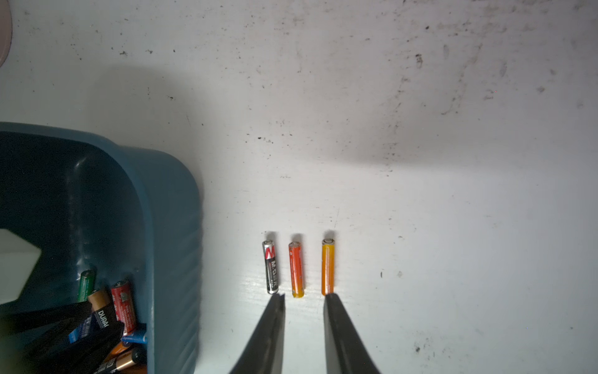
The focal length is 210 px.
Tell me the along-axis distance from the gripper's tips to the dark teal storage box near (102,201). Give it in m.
0.112 meters
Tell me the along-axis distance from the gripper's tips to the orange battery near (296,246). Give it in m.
0.070 meters
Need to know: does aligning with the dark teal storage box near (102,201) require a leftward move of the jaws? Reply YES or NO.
YES
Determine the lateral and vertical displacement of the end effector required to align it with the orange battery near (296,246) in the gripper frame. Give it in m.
0.003 meters left, 0.029 meters down
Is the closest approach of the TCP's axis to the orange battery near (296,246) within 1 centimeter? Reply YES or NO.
NO
